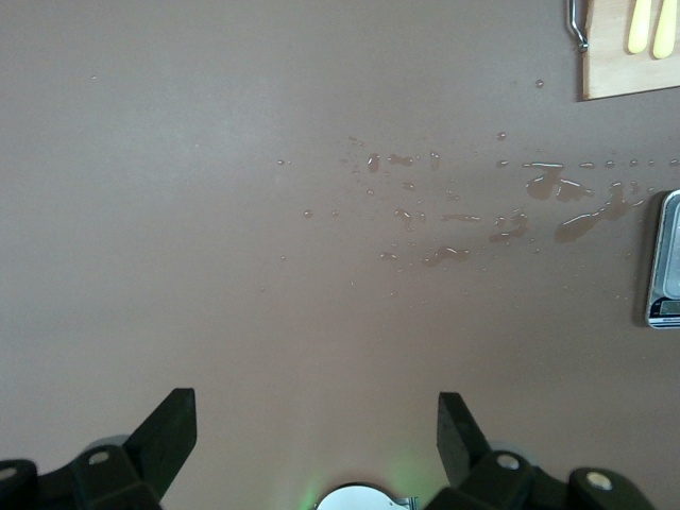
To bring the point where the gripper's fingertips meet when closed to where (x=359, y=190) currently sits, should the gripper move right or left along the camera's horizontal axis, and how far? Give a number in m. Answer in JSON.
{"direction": "right", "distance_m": 0.033}

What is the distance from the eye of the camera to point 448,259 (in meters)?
0.599

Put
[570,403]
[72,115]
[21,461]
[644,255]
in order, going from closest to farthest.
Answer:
[21,461]
[72,115]
[644,255]
[570,403]

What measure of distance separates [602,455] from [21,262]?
0.973 metres

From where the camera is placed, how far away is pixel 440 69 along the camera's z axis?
20.93 inches

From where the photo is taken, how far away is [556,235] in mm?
587

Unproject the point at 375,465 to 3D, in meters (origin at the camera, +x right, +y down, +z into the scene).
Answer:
(0.055, 0.351, 0.696)

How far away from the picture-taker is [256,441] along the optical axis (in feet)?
2.257

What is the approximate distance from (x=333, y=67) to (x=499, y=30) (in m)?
0.216

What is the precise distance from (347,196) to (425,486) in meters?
0.515

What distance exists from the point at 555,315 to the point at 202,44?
626mm

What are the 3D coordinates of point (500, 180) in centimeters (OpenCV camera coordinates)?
(21.8, -11.0, 56.8)

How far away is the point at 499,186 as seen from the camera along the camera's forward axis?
1.871 feet

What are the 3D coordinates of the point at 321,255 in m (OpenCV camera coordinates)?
(-0.032, -0.006, 0.601)

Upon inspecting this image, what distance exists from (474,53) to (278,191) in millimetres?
314

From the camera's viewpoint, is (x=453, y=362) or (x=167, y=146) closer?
(x=167, y=146)

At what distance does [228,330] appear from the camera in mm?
635

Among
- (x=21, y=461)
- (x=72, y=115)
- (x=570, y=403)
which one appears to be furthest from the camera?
(x=570, y=403)

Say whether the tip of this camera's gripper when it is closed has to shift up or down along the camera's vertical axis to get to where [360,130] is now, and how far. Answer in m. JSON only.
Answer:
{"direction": "up", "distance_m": 0.236}

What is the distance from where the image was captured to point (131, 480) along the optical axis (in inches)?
3.63

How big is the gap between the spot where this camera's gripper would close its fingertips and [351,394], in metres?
0.521

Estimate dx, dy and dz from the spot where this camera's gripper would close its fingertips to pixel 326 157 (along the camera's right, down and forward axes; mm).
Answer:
(-12, -201, 399)

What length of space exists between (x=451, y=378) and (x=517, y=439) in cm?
16.4

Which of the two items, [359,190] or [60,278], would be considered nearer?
[359,190]

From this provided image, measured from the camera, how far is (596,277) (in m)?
0.602

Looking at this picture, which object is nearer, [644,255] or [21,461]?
[21,461]

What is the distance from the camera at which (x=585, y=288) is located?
0.607 metres
